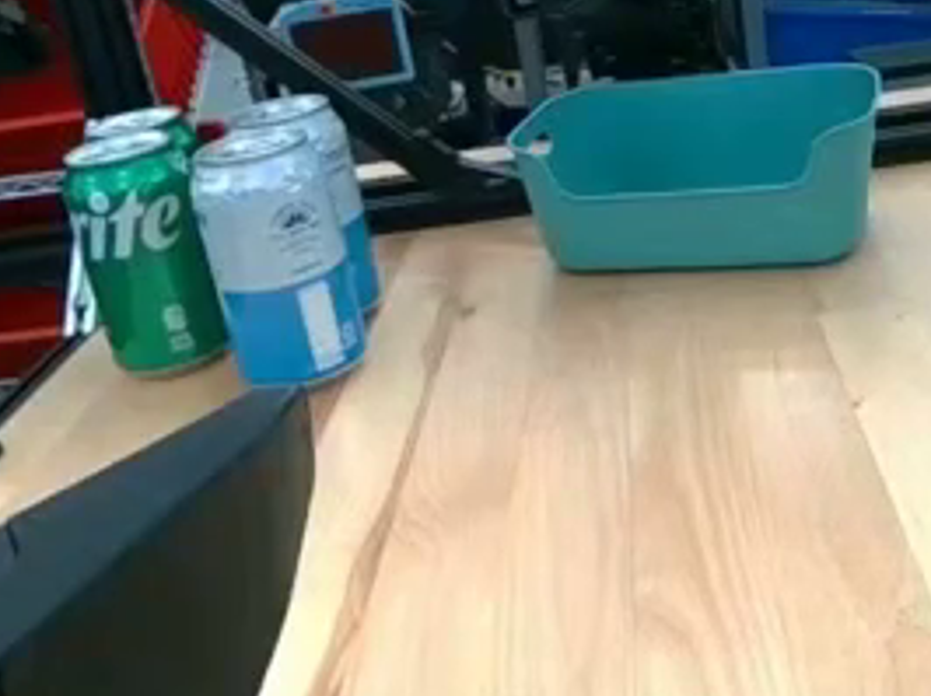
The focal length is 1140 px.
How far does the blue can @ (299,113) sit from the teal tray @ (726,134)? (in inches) 10.6
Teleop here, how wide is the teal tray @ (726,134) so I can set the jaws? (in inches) 7.3
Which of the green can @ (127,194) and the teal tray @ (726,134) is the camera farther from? teal tray
